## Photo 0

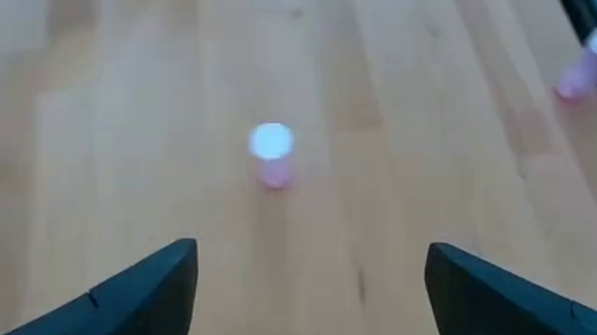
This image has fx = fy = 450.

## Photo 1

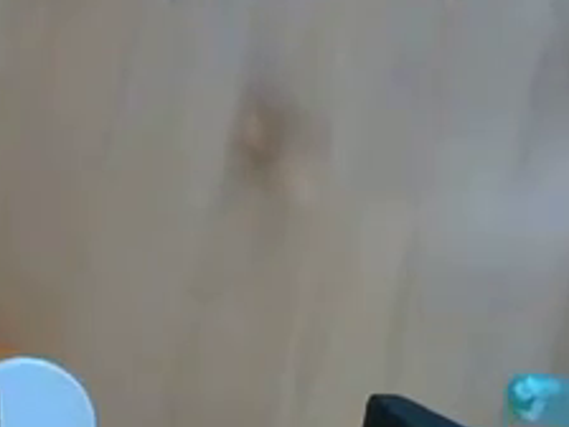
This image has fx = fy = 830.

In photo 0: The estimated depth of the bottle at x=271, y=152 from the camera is 28.8 cm.
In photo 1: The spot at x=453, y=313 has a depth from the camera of 39.6 cm.
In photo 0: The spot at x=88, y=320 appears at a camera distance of 6.3 cm.
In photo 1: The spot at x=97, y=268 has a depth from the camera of 31.5 cm.
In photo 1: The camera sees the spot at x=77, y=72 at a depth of 31.4 cm.
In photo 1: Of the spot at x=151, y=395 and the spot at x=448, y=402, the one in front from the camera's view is the spot at x=151, y=395.
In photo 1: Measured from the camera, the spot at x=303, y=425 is 35.7 cm away.
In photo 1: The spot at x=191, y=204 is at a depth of 33.5 cm.
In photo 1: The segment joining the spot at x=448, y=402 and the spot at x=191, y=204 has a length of 15.5 cm.
